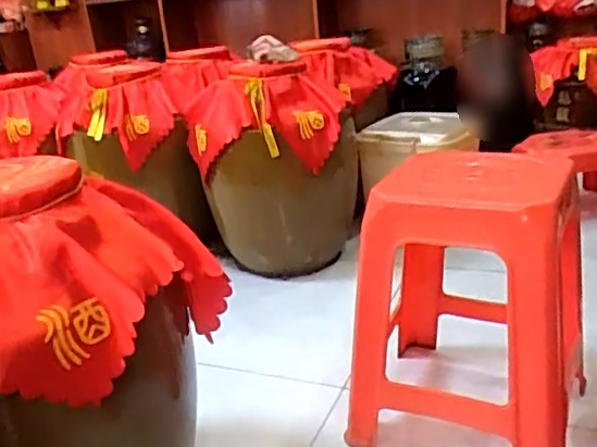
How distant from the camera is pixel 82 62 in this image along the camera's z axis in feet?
7.252

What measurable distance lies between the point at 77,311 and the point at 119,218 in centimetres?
16.8

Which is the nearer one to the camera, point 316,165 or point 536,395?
point 536,395

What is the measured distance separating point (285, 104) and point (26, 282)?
3.068ft

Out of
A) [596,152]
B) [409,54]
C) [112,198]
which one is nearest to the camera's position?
[112,198]

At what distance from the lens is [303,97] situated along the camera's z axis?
1541 mm

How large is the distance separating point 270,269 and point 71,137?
2.056 feet

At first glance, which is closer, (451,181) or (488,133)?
(451,181)

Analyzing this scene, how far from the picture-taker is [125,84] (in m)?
1.566

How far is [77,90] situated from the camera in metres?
1.685

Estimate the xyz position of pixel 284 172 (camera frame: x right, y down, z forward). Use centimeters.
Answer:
(-3.5, -12.2, 155.6)

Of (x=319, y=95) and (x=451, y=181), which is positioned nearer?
(x=451, y=181)

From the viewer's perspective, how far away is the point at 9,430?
31.78 inches

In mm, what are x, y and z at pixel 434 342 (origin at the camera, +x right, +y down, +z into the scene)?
(276, 241, 1314)

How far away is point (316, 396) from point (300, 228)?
51.1 centimetres

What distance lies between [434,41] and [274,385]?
154.9 centimetres

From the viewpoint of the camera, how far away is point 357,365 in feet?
3.392

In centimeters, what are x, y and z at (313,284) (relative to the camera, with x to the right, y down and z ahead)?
(3.8, 15.7, 165.1)

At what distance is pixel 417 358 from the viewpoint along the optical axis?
1.308 meters

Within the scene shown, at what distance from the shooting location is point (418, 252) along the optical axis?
49.15 inches

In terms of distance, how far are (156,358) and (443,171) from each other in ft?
1.741

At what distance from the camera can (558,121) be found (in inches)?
86.53

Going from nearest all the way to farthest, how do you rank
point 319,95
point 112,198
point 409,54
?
point 112,198 < point 319,95 < point 409,54
